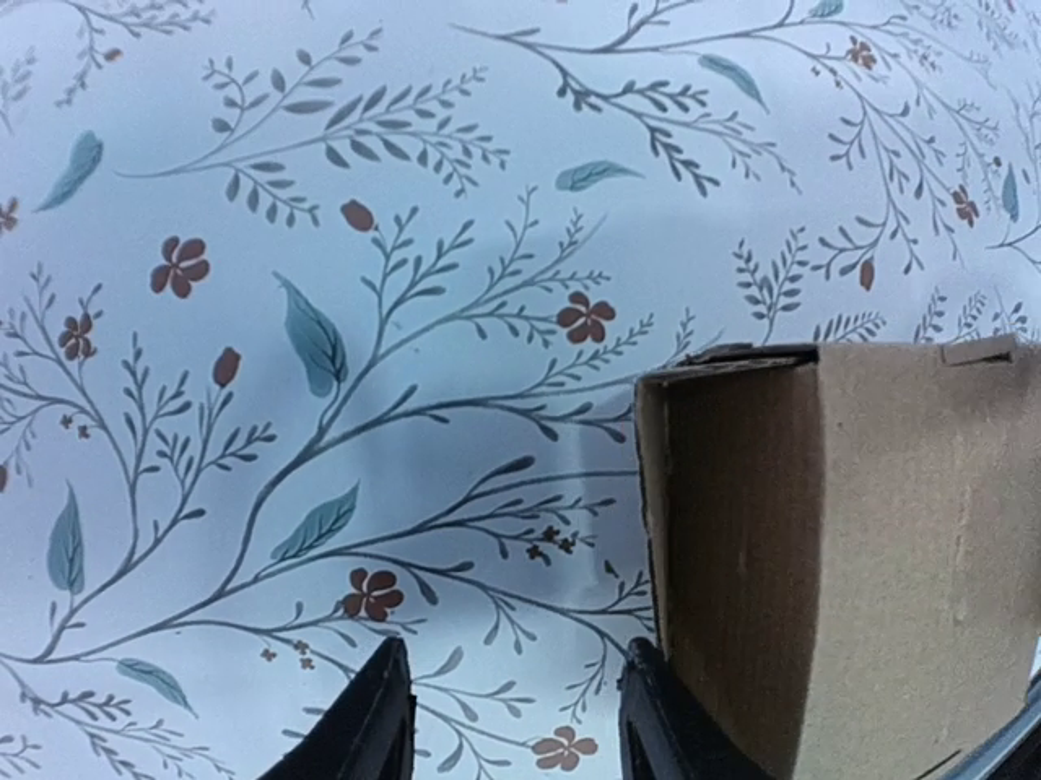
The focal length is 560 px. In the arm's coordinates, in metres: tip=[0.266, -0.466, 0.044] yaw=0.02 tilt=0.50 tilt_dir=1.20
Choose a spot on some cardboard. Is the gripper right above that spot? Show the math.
Cardboard: at (843, 491)
Spot straight below the gripper: (484, 593)
Error right in the image ≈ 0.049 m
Error up in the image ≈ 0.035 m
Image right, in the arm's axes = (cos(yaw), sin(yaw)) = (cos(0.02), sin(0.02)) = (1.000, 0.020)
Image up, in the arm's axes = (-sin(yaw), cos(yaw)) = (-0.020, 1.000)
Move = error right × image right + error up × image up = 0.049 × (1.000, 0.020) + 0.035 × (-0.020, 1.000) = (0.048, 0.036) m
New position = tip + move = (0.266, -0.466) + (0.048, 0.036) = (0.314, -0.430) m
Distance to move = √(0.048² + 0.036²) = 0.060 m
Lined up (within 0.02 m)? 0.060 ≥ 0.02, so no
